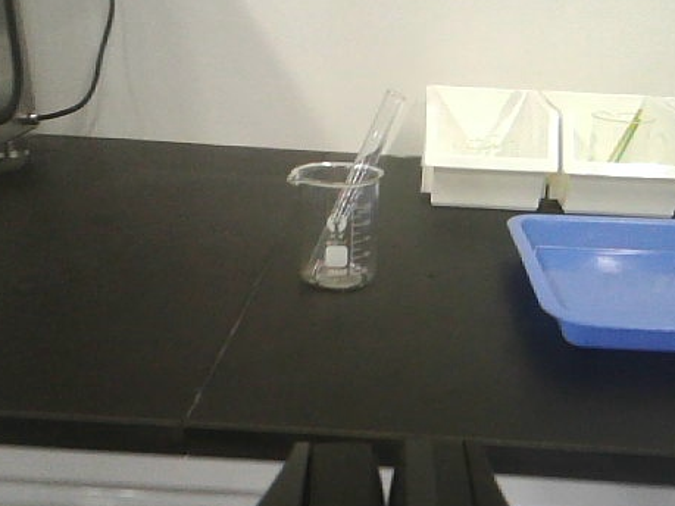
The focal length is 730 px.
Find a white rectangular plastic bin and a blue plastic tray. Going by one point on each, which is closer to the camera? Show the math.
White rectangular plastic bin: at (499, 169), depth: about 82.8 cm
Blue plastic tray: at (627, 281), depth: about 67.1 cm
Comparison: 67.1 < 82.8
Closer to the camera: blue plastic tray
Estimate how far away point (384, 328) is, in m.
0.57
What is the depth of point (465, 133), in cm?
103.3
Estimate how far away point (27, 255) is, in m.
0.67
